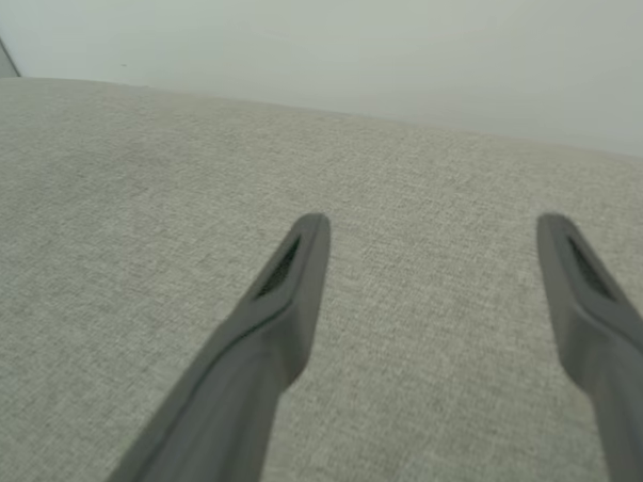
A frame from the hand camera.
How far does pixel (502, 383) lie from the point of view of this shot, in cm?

15.1

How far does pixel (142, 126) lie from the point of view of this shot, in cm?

36.1

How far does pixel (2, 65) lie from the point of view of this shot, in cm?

88.2

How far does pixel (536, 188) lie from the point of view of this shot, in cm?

22.8

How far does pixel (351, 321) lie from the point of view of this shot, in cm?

18.3

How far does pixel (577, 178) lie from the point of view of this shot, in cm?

23.2

